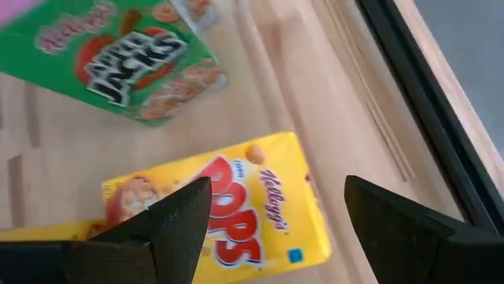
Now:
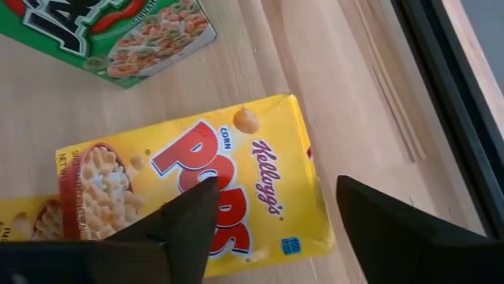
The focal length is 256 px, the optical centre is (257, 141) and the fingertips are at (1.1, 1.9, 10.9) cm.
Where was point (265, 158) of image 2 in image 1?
[272, 184]
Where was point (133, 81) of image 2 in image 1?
[160, 121]
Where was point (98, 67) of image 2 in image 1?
[135, 113]
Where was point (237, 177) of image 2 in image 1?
[249, 200]
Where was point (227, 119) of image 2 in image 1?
[239, 153]
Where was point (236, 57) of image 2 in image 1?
[244, 97]
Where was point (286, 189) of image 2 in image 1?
[289, 209]
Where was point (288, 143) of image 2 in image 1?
[290, 171]
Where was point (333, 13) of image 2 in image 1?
[328, 58]
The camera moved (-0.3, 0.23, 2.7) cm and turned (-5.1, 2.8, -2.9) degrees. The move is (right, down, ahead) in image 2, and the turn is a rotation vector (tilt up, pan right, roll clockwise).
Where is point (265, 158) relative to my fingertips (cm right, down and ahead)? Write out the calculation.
Match in image 1: (272, 184)
Lens distortion: small
Corrected for the turn = (272, 184) rotated by (5.1, -2.8, 2.9) degrees = (258, 161)
Parallax in x = 258 - 265 = -7 px, too small to triangulate
Depth by eye ≈ 10.7 cm
Right of the camera = (x - centre x) × depth / focal length = (265 - 257) × 10.7 / 256 = 0.3 cm
Down from the camera = (y - centre y) × depth / focal length = (158 - 141) × 10.7 / 256 = 0.7 cm
From the fingertips = (right, down, depth) - fingertips = (0.3, 0.7, 10.7) - (1.1, 1.9, 10.9) = (-0.8, -1.2, -0.2) cm
Is that point where the fingertips would close? maybe
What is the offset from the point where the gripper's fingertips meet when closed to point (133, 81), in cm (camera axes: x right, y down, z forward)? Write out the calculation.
Match in image 1: (160, 121)
Lens distortion: small
Corrected for the turn = (160, 121) rotated by (5.1, -2.8, 2.9) degrees = (146, 92)
Parallax in x = 146 - 133 = 13 px
Pixels from centre = 146 - 257 = -111 px
Depth = (focal length × move right - pixels from centre × move ahead) / parallax = (256 × (-0.3) - (-111) × 2.7) / 13 = (-76.8 - (-299.7)) / 13 = 222.9 / 13 = 17.1 cm
Right of the camera = (x - centre x) × depth / focal length = (133 - 257) × 17.1 / 256 = -8.3 cm
Down from the camera = (y - centre y) × depth / focal length = (81 - 141) × 17.1 / 256 = -4.0 cm
From the fingertips = (right, down, depth) - fingertips = (-8.3, -4.0, 17.1) - (1.1, 1.9, 10.9) = (-9.4, -5.9, 6.2) cm
Is that point where the fingertips would close? no
